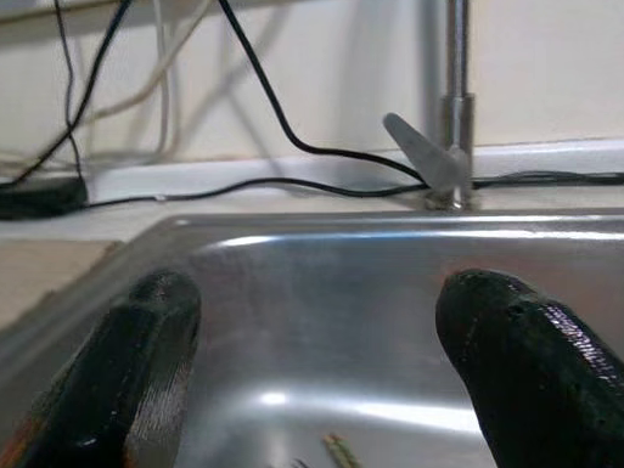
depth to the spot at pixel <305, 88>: 461 millimetres
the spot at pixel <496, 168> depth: 439 millimetres
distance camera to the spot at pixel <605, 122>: 419 millimetres
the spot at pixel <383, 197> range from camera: 451 millimetres
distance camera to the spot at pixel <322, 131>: 474 millimetres
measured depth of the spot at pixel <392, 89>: 443 millimetres
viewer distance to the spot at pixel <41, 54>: 505 millimetres
